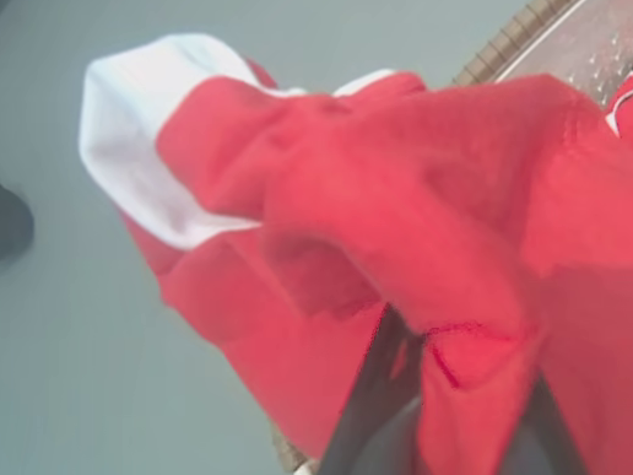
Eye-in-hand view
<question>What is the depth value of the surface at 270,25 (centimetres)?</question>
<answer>48.2 centimetres</answer>
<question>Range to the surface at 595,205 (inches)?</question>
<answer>4.2 inches</answer>
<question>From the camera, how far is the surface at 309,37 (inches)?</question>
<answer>18.2 inches</answer>
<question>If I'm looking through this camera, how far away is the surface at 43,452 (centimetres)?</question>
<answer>55.4 centimetres</answer>
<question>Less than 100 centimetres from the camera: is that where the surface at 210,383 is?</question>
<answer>yes</answer>
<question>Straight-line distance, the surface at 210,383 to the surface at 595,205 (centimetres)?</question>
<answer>40.7 centimetres</answer>
